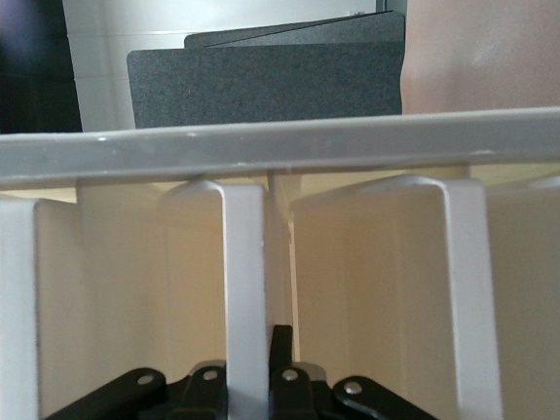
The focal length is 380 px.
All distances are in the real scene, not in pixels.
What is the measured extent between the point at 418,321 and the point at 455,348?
2.3 centimetres

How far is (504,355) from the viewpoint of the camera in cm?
16.7

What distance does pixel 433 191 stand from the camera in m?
0.12

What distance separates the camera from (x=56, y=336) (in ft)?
0.38

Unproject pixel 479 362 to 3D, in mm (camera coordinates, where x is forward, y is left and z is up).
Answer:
(108, -59, -45)

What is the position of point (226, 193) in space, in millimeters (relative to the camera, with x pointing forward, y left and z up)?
(111, 16, 5)

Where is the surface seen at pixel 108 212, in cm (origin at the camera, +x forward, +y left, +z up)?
(14.3, 6.4, -0.1)

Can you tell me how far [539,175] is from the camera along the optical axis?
13.0cm

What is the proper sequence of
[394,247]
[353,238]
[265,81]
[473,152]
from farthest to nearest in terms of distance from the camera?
[265,81] > [353,238] > [394,247] > [473,152]

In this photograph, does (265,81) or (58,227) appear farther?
(265,81)

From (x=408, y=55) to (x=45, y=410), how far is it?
1.596 feet

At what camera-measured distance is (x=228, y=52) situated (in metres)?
2.39

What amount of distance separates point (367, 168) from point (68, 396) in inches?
4.58

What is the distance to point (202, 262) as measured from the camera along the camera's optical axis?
22.1cm

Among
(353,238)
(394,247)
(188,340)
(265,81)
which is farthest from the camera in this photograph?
(265,81)

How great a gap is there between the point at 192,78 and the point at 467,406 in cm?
256.3

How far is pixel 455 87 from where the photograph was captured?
1.082 ft

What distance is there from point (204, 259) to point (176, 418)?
0.14 metres

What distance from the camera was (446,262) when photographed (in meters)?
0.11

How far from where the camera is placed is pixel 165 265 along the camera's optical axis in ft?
0.63

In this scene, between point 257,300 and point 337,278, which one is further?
point 337,278

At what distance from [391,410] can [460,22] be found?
0.33m

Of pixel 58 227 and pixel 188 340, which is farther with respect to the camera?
pixel 188 340
